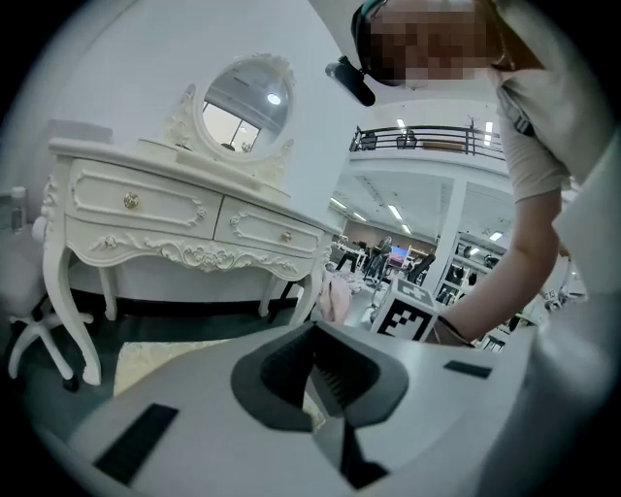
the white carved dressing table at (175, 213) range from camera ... 26.0 centimetres.
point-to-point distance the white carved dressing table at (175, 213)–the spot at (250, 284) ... 75.7 centimetres.
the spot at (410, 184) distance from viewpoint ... 257.1 centimetres.
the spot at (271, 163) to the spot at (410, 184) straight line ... 311.0 centimetres.
